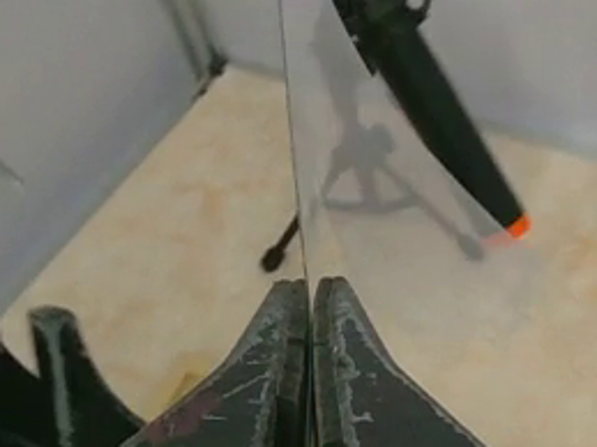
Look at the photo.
Calculate the distance from the spot at pixel (167, 51) to the spot at pixel (568, 74). Report lengths in centimeters. No need to be exact. Tell me briefly.
Answer:
roughly 41 cm
What's the range from the camera to the spot at pixel (450, 54), in centimeters? No need to be exact. Tell me briefly.
Answer:
85 cm.
Find the distance between the spot at pixel (404, 26) and the camera. Report lengths in centimeters. No need to be exact. Tell me briefly.
Answer:
I'd say 58 cm.
Along the optical axis, what's the offset from the spot at pixel (568, 74) to the spot at pixel (167, 51), in centimeters? No need to be exact. Tell me briefly.
Answer:
My estimate is 22 cm.
Next, the distance between the spot at pixel (197, 192) and the spot at pixel (572, 441). Report lengths in centimeters. No need to be exact. Tell me briefly.
Answer:
approx 40 cm
